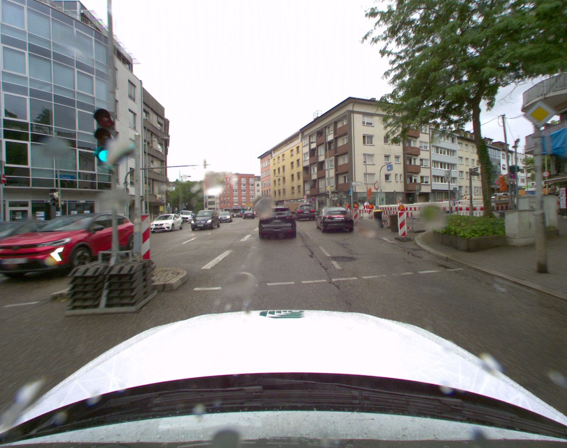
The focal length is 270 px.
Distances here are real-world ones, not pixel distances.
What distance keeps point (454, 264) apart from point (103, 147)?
25.8ft

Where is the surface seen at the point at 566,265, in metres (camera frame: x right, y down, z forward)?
(6.09, 0.86, 6.05)

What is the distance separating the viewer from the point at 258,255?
29.0ft

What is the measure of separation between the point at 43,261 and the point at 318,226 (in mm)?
13780

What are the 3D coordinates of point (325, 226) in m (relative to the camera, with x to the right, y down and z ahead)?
(2.25, 0.11, 14.66)

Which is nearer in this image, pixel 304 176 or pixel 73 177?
pixel 73 177

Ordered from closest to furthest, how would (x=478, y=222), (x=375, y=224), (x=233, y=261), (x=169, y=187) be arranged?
1. (x=169, y=187)
2. (x=233, y=261)
3. (x=478, y=222)
4. (x=375, y=224)

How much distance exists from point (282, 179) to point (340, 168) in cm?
2535

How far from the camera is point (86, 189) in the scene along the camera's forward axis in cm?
2057

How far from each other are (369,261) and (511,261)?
3.25 meters

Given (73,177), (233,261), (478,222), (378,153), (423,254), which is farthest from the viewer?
(378,153)

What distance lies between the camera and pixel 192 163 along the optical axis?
23357 mm

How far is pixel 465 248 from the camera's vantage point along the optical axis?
798cm

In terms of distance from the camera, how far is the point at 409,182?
45.6m

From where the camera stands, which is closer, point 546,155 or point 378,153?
point 546,155

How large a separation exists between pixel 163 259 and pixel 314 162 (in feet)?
151

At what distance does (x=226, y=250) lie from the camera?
32.7 ft

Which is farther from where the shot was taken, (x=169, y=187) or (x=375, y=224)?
(x=375, y=224)

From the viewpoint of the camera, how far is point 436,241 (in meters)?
9.98

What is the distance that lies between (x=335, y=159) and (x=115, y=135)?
138 ft

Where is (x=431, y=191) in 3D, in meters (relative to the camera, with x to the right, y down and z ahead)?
(25.41, -5.61, 47.10)

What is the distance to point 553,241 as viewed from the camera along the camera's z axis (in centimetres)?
875

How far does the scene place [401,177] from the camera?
43.8 meters
